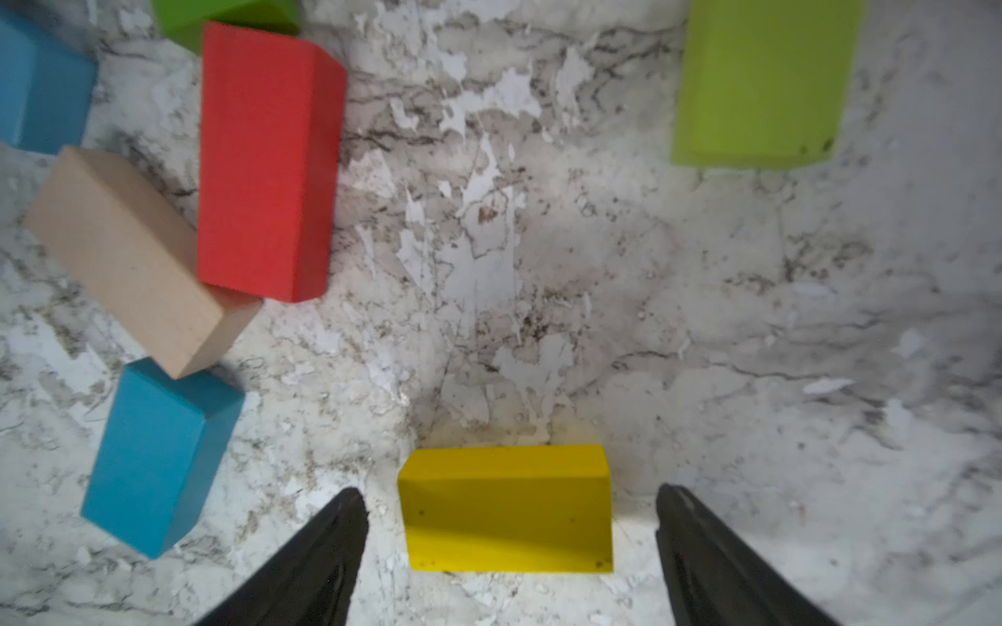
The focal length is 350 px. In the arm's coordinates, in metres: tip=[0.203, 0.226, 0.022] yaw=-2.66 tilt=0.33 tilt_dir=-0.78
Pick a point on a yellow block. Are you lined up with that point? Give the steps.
Yellow block: at (508, 509)
Going straight down, the gripper lands at: (506, 505)
Offset right in the image ≈ 0.000 m
Offset up in the image ≈ -0.001 m
Image right, in the arm's axes = (cos(yaw), sin(yaw)) = (cos(-2.66), sin(-2.66)) = (-0.886, -0.463)
Image up, in the arm's axes = (-sin(yaw), cos(yaw)) = (0.463, -0.886)
Move = offset right × image right + offset up × image up = 0.000 × (-0.886, -0.463) + (-0.001) × (0.463, -0.886) = (0.000, 0.001) m
Goal = tip + move = (0.203, 0.226) + (0.000, 0.001) = (0.203, 0.227) m
Length of the move = √(0.000² + 0.001²) = 0.001 m
Lined up (within 0.02 m)? 0.001 < 0.02, so yes
